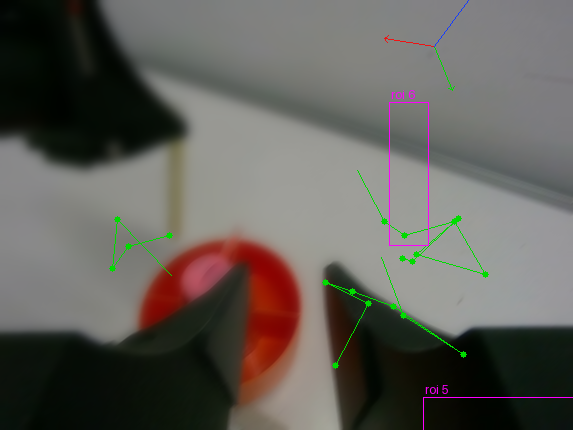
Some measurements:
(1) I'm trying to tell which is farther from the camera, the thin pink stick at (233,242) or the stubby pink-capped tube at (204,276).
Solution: thin pink stick
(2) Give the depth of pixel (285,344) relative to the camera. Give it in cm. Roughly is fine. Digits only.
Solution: 36
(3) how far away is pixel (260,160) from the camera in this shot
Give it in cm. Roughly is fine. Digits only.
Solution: 58
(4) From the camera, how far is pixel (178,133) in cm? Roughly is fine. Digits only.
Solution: 27
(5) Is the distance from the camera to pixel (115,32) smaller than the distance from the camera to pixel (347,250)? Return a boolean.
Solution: False
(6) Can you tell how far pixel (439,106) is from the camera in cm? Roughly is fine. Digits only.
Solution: 58
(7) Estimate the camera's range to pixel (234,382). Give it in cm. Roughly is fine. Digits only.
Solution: 10
